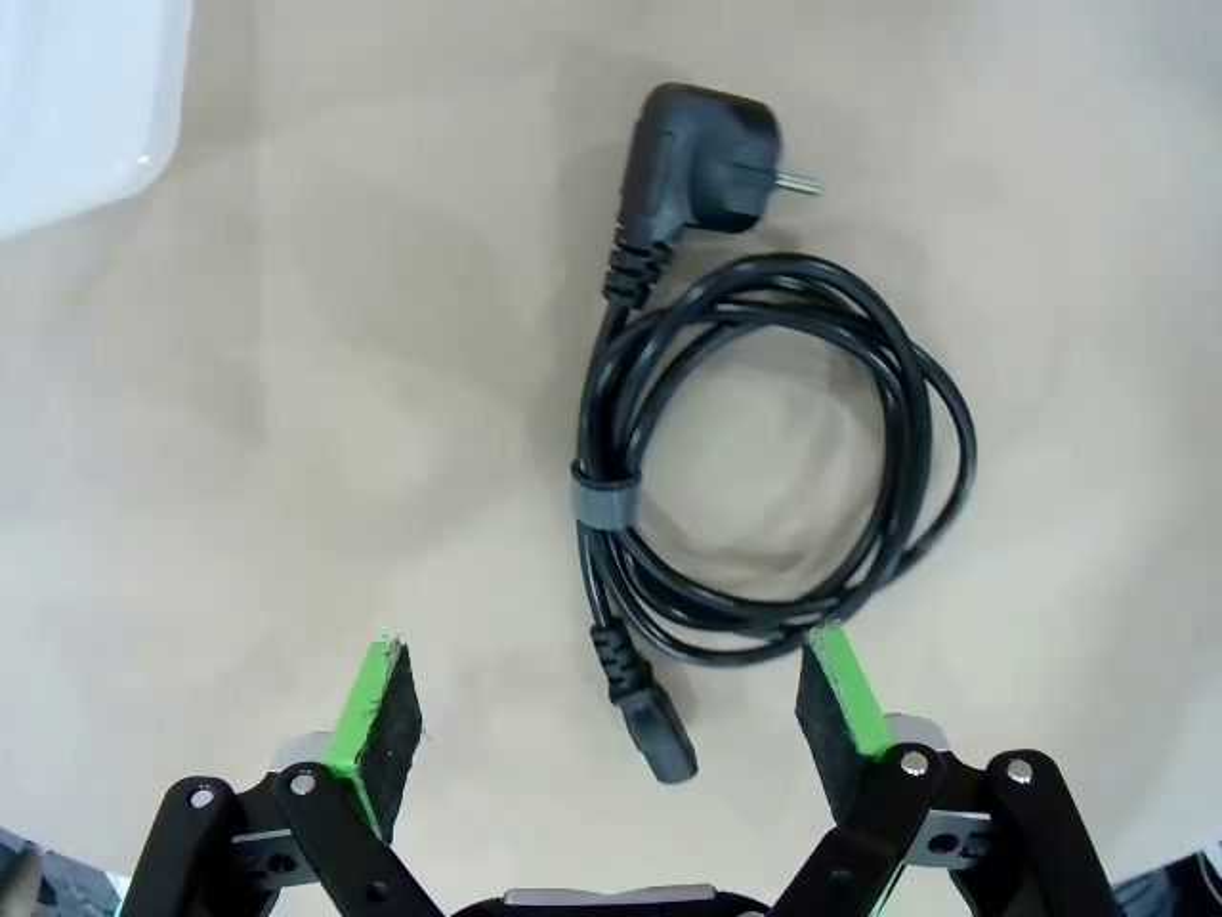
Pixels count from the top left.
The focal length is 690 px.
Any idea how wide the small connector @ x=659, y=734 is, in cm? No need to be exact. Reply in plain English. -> To grasp the small connector @ x=659, y=734, the gripper must open about 2 cm.
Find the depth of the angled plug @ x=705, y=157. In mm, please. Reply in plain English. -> The camera is separated from the angled plug @ x=705, y=157 by 153 mm.
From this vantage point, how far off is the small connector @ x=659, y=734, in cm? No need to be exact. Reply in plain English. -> The small connector @ x=659, y=734 appears at a camera distance of 22 cm.
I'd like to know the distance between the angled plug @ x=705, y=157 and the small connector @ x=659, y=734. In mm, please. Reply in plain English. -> The real-world distance between the angled plug @ x=705, y=157 and the small connector @ x=659, y=734 is approximately 180 mm.
